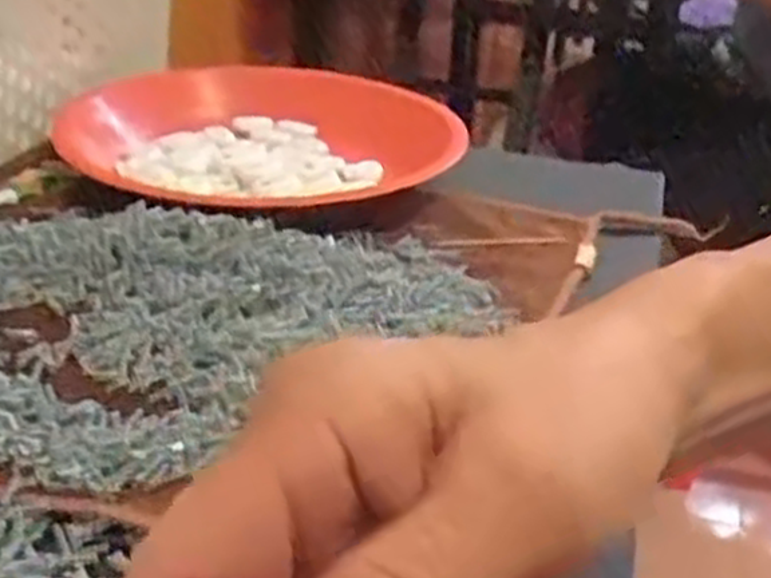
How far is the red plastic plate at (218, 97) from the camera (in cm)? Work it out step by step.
Edge pixels: (51, 128), (468, 146)
Real span ≈ 22.0 cm
Span in pixels = sqrt((468 - 51)^2 + (146 - 128)^2) = 417 px
Focal length ≈ 1040 px
Distance from the camera = focal length * real span / span in pixels = 1040 * 22.0 / 417 = 54.9 cm
